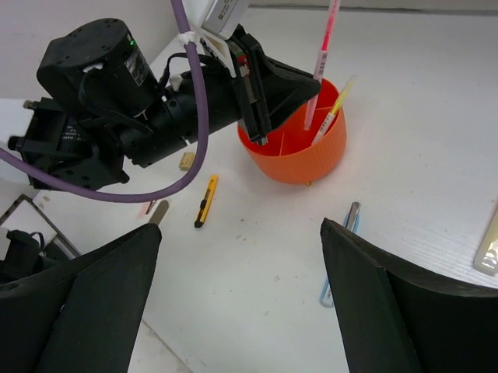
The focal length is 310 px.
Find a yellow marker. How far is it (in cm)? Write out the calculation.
Position in the image: (212, 186)
Edges: (197, 228), (216, 174)
Size in pixels = sqrt((216 - 197)**2 + (228 - 174)**2) = 57 px
Actual size ~ 10.1 cm
Depth = focal length * actual size / size in pixels = 310 * 10.1 / 57 = 54.9 cm
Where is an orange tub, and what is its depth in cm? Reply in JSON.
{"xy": [289, 159], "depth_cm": 39.1}
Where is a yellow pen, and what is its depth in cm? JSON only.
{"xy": [345, 92], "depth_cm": 38.2}
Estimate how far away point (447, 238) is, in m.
0.36
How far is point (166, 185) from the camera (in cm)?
57.8
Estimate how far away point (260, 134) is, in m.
0.30
